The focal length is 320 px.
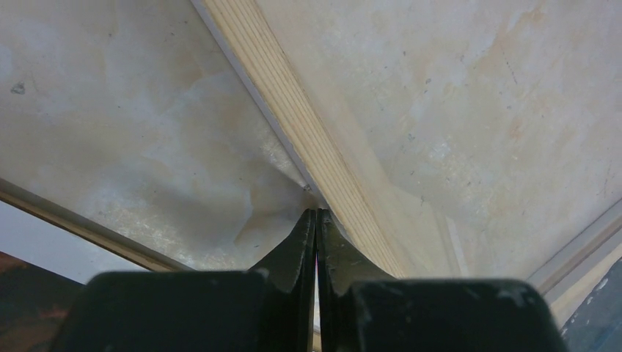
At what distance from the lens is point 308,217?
0.131 metres

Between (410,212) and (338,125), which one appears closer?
(338,125)

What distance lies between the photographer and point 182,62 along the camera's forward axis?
114 millimetres

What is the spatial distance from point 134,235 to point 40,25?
0.077 meters

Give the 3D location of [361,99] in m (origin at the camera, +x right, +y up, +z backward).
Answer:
(0.020, 0.035, -0.144)

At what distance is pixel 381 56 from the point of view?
0.141 metres

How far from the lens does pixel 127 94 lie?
0.110 meters

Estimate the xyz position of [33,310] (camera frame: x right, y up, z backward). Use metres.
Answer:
(-0.105, -0.050, -0.116)

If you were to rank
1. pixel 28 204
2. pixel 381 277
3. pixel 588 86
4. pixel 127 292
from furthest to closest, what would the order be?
pixel 588 86 → pixel 28 204 → pixel 381 277 → pixel 127 292

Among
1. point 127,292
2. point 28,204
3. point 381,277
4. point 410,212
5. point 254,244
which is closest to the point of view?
point 127,292

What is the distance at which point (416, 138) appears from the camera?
0.161m

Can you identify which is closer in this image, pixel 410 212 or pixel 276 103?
pixel 276 103

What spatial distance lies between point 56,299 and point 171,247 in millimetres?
43

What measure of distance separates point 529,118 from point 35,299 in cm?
25.4

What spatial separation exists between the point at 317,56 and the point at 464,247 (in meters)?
0.150

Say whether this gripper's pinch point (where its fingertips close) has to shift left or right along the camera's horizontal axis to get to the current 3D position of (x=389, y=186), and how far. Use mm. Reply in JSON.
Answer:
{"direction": "right", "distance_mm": 38}

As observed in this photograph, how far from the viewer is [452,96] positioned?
16.2 centimetres

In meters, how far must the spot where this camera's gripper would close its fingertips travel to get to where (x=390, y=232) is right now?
0.049

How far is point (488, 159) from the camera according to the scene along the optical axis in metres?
0.185

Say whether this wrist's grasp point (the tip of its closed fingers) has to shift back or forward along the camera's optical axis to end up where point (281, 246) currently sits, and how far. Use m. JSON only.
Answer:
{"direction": "back", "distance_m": 0.051}

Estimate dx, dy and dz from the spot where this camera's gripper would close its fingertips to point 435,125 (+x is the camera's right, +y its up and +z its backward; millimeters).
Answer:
(61, 45, -14)

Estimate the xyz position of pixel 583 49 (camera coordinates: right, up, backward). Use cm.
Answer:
(15.9, 7.5, -18.7)

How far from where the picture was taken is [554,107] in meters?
0.192

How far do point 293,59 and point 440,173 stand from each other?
102mm

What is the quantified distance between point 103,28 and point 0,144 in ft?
0.165

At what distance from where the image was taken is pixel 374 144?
0.503 feet

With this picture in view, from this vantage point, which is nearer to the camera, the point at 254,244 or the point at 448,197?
the point at 254,244
